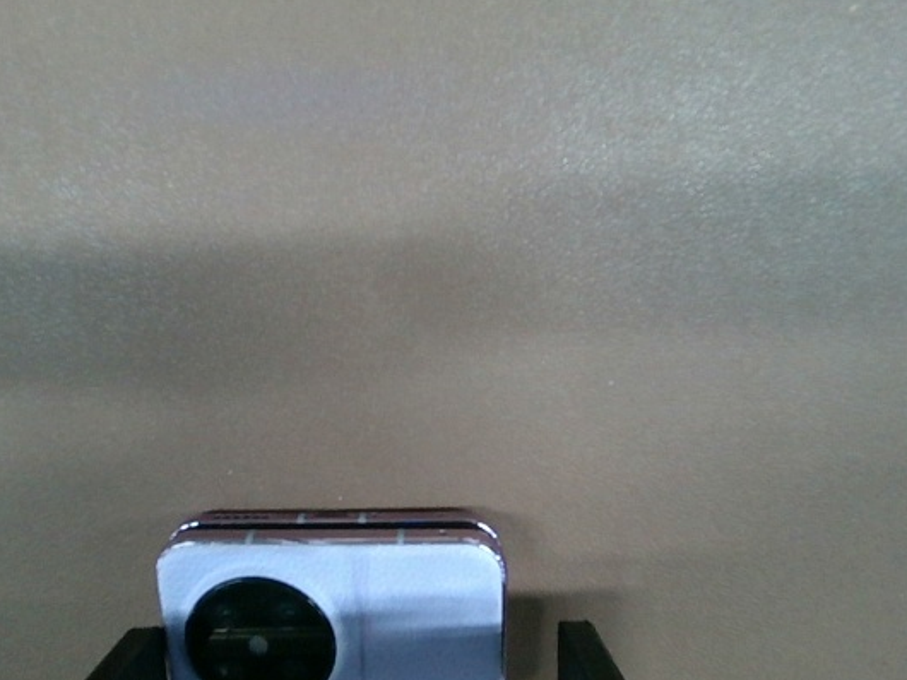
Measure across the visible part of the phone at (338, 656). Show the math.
Real size ≈ 7.0 cm
Edge pixels: (170, 656), (503, 656)
Apparent size = 503 - 170 = 333 px
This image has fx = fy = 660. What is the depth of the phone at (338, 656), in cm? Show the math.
Depth = focal length × real size / apparent size = 660 × 7.0 / 333 = 13.9 cm
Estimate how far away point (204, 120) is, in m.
0.133
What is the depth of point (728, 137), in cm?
13.2
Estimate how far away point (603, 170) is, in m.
0.134
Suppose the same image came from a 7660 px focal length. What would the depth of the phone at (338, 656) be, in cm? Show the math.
Depth = focal length × real size / apparent size = 7660 × 7.0 / 333 = 161.0 cm
